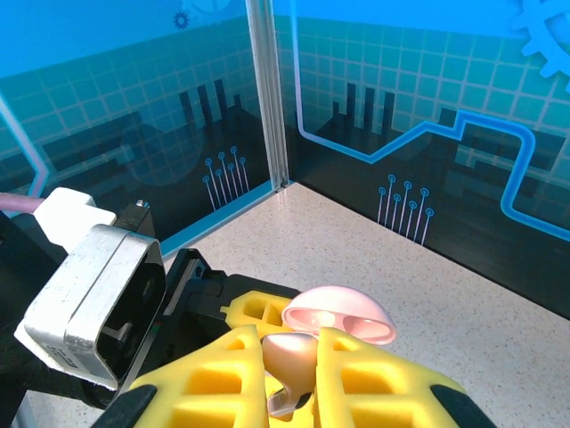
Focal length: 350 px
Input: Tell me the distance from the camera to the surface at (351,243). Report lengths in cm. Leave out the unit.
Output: 75.1
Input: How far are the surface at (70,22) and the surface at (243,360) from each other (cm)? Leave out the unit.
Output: 65.8
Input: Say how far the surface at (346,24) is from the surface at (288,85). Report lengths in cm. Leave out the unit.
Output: 21.7
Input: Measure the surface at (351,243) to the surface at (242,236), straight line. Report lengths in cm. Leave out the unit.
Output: 24.5
